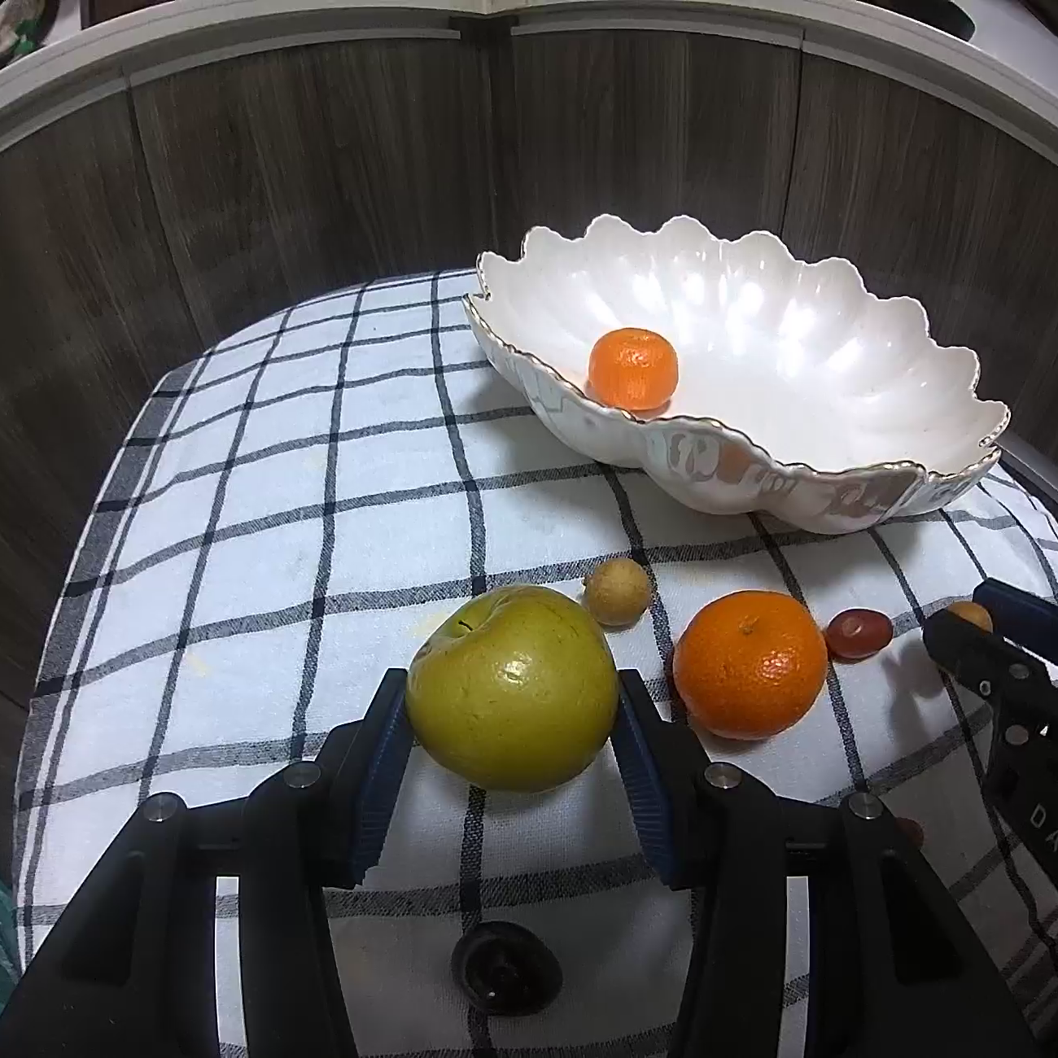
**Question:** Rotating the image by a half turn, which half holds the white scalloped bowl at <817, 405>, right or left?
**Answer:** left

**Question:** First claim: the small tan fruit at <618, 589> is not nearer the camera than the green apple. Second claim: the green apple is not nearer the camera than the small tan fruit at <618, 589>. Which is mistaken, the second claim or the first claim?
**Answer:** the second claim

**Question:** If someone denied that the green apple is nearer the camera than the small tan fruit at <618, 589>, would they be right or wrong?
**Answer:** wrong

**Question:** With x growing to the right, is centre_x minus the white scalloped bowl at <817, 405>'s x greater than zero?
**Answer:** no

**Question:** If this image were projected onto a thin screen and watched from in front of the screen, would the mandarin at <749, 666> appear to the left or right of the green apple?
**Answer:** right

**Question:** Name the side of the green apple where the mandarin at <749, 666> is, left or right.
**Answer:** right

